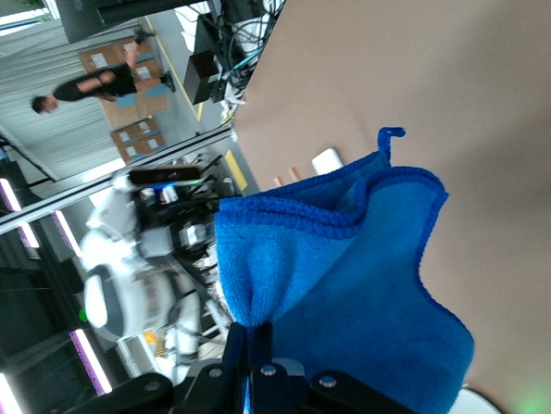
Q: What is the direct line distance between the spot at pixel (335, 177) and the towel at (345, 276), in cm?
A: ~5 cm
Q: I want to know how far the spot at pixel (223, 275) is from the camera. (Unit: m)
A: ~0.15 m
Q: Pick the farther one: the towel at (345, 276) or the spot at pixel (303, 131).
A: the spot at pixel (303, 131)
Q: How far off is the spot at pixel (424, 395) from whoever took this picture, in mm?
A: ~155 mm
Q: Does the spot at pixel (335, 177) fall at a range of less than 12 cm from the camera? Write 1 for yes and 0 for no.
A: 0
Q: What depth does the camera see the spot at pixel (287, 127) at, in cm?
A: ~104 cm
